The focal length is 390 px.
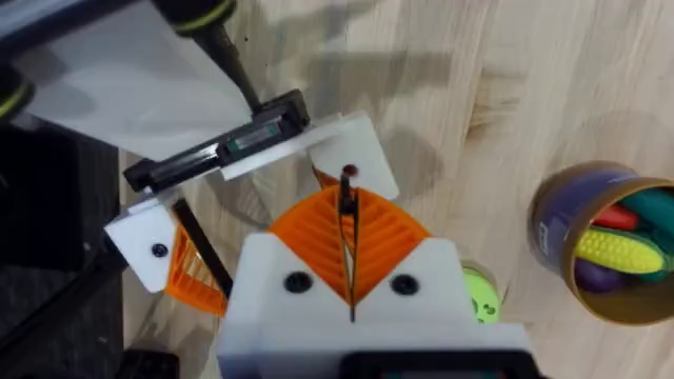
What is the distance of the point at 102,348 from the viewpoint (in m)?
1.535

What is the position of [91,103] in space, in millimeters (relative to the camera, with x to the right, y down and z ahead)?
(-89, -29, 137)

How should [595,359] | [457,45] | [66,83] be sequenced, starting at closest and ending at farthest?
[66,83]
[457,45]
[595,359]

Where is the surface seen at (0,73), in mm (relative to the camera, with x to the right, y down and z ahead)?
(-88, -29, 99)

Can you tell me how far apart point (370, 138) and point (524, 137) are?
25.5 centimetres

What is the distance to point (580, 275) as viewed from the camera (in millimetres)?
386

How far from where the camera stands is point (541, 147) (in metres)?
0.405

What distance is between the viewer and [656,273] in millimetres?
367

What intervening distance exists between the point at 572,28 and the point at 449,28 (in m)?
0.119

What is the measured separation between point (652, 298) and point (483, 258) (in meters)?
0.156

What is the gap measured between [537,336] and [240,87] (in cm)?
46.6

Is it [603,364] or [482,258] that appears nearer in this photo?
[482,258]

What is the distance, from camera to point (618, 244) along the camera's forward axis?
13.47 inches

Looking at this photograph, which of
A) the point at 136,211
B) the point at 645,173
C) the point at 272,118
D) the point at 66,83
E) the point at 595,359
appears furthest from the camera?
the point at 595,359

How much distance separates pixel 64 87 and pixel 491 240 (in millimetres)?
416

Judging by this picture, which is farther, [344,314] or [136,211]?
[136,211]

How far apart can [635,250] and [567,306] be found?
154 mm

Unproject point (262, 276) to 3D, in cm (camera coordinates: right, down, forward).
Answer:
(-2.9, 3.4, 14.1)

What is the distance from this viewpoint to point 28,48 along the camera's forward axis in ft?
0.313

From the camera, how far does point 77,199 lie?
131.5 centimetres

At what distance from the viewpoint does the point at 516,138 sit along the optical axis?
0.402 metres

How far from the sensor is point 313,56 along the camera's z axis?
378 millimetres

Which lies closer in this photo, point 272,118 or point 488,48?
point 272,118
